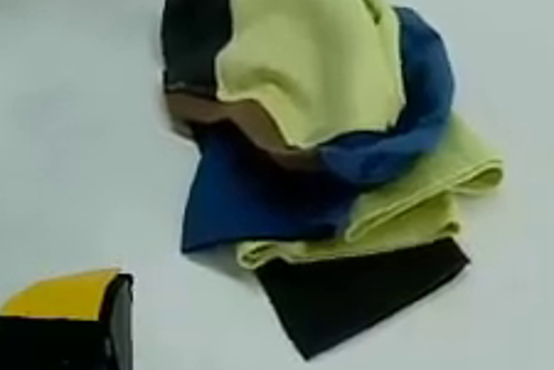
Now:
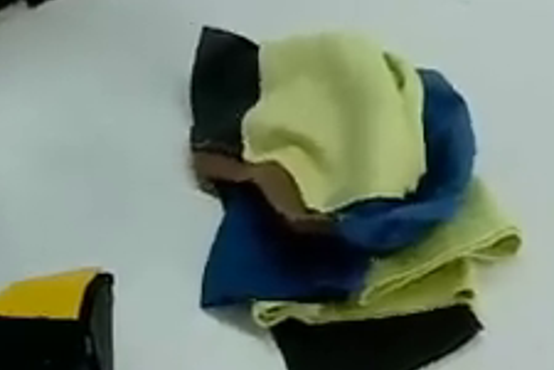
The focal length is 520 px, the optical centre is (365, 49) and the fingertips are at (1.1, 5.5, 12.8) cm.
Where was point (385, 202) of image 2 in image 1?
[368, 135]
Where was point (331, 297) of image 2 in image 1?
[317, 234]
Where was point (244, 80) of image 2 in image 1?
[216, 19]
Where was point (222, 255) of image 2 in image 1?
[202, 197]
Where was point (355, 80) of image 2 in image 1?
[331, 16]
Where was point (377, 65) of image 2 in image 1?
[353, 2]
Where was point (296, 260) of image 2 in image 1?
[281, 197]
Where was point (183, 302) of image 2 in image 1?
[165, 248]
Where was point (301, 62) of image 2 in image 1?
[275, 0]
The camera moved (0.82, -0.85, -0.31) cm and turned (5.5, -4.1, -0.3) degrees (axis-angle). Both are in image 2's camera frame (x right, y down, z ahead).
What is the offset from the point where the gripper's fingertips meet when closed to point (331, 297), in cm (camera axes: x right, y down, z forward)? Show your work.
In image 1: (317, 234)
Lens distortion: large, but it mostly cancels out here
Without the rotation = (317, 234) rotated by (-5.5, 4.1, 0.3) degrees = (352, 291)
Shift in x = 352 - 331 = 21 px
Pixels from centre = 352 - 365 = -13 px
Depth = (focal length * move right - pixels from centre * move ahead) / shift = (520 * 0.82 - (-13) * (-0.31)) / 21 = (426.4 - 4.03) / 21 = 422.37 / 21 = 20.1 cm
Right of the camera: about -1.5 cm
Down from the camera: about 10.4 cm
From the fingertips = (right, down, depth) - fingertips = (-1.5, 10.4, 20.1) - (1.1, 5.5, 12.8) = (-2.6, 4.9, 7.3) cm
Between the fingers? no
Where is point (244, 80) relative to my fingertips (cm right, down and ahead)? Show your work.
In image 1: (216, 19)
Lens distortion: too large to triangulate
Depth by eye: about 37.0 cm
Right of the camera: about -8.8 cm
Down from the camera: about 2.2 cm
From the fingertips = (right, down, depth) - fingertips = (-8.8, 2.2, 37.0) - (1.1, 5.5, 12.8) = (-9.9, -3.3, 24.2) cm
Between the fingers? no
